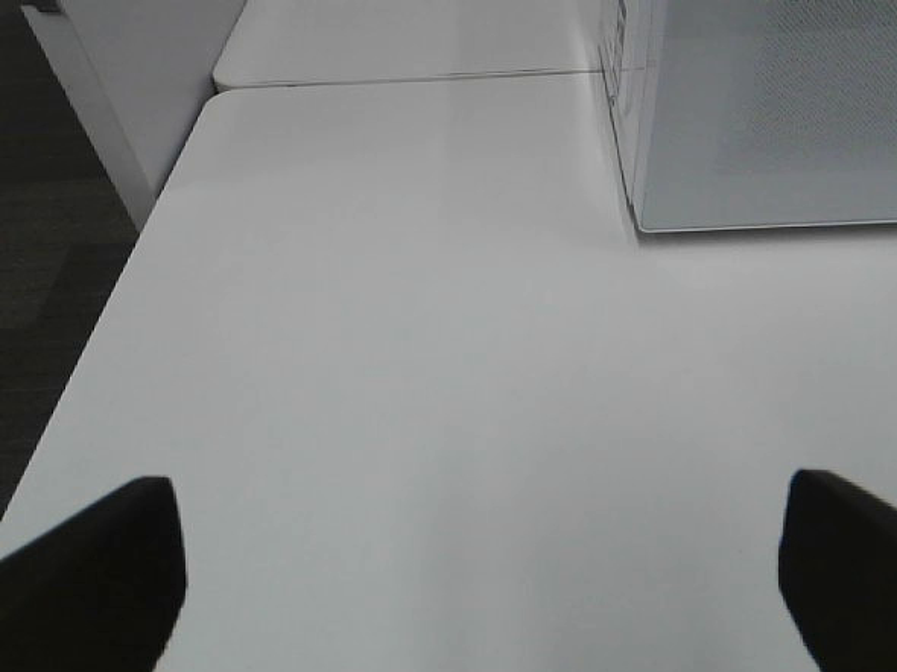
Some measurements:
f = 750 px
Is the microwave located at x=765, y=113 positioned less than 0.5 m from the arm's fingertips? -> yes
